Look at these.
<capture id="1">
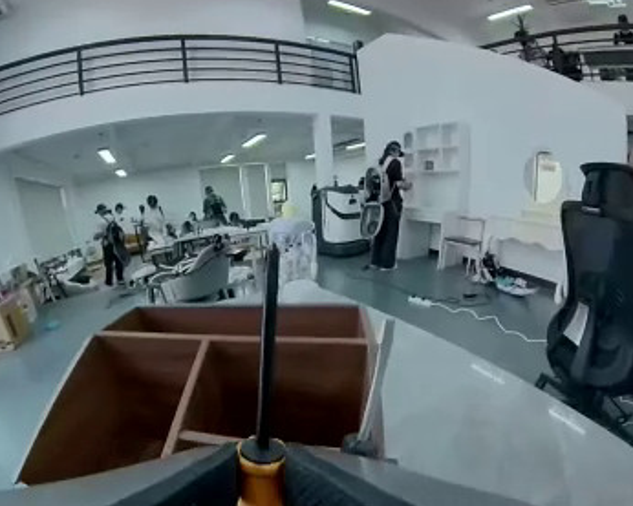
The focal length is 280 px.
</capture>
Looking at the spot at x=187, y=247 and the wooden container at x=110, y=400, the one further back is the spot at x=187, y=247.
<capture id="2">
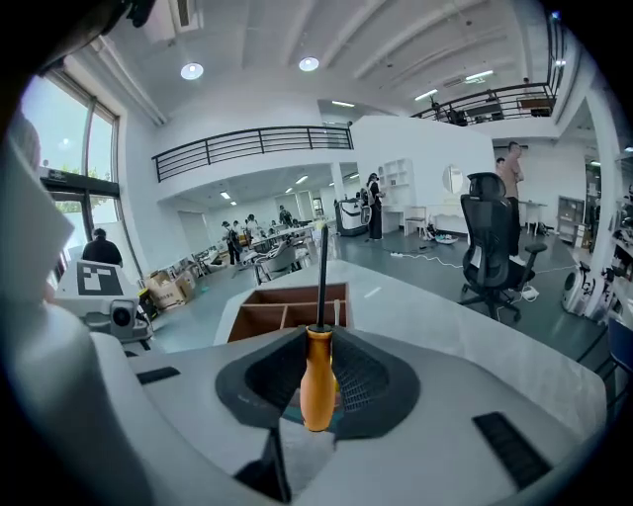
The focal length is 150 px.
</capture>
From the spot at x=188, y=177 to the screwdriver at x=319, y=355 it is 4.61 m.
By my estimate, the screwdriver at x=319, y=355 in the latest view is 0.10 m from the camera.
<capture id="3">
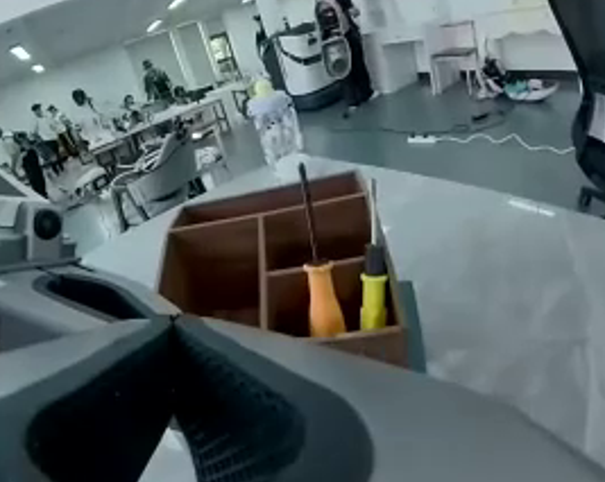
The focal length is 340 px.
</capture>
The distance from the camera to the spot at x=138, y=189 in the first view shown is 4.35 m.
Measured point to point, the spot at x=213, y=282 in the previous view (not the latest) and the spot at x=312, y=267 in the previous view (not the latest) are 3.38 m apart.
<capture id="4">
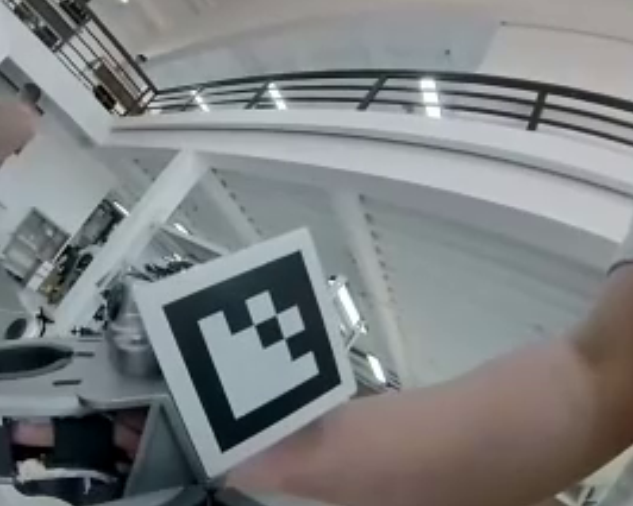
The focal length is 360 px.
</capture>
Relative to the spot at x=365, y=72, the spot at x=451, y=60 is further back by 0.50 m.
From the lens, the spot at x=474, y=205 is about 2.05 m away.
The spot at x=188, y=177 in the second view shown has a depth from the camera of 2.72 m.
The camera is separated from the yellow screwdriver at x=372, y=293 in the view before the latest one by 0.26 m.
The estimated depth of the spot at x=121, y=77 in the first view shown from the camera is 2.92 m.
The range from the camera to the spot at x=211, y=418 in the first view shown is 0.13 m.
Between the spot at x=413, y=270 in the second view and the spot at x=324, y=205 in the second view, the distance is 3.93 m.
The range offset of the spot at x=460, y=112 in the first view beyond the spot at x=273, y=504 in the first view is 3.41 m.
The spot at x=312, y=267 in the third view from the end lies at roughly 0.83 m from the camera.
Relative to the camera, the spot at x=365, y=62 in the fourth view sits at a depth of 4.35 m.
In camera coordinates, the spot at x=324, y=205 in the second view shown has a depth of 5.10 m.
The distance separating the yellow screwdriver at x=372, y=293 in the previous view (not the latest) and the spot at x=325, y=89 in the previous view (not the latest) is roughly 4.18 m.
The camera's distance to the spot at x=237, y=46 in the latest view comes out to 4.78 m.
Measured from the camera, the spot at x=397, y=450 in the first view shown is 0.26 m away.
